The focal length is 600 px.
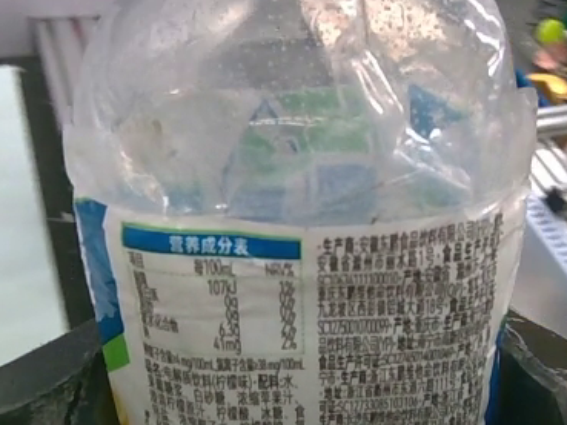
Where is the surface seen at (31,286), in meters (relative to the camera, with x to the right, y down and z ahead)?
(-0.212, 0.062, 0.518)

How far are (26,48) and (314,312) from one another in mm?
768

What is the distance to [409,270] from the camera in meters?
0.077

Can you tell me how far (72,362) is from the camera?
0.092 metres

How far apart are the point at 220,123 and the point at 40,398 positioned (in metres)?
0.041

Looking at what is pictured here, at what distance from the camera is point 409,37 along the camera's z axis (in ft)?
0.259

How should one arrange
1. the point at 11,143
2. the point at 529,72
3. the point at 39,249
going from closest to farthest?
1. the point at 39,249
2. the point at 11,143
3. the point at 529,72

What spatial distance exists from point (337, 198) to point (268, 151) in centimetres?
1.1

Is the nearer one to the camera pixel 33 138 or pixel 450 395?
pixel 450 395

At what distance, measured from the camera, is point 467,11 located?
8.2 centimetres

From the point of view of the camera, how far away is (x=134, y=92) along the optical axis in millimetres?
81

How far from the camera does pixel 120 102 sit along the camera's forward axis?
0.266 ft

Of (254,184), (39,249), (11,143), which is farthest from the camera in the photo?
(11,143)

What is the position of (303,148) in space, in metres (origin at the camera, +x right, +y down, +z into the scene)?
(0.003, -0.008, 0.076)

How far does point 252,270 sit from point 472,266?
29 mm

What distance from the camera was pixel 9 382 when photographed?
0.085 metres

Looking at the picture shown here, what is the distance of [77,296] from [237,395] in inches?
18.56

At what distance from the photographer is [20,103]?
0.648m

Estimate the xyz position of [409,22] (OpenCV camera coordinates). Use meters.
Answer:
(0.017, -0.025, 0.079)

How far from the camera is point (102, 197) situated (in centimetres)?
7.9

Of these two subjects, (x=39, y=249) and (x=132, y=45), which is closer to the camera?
(x=132, y=45)

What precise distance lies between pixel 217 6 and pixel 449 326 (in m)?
0.053

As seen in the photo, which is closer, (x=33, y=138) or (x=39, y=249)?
(x=39, y=249)
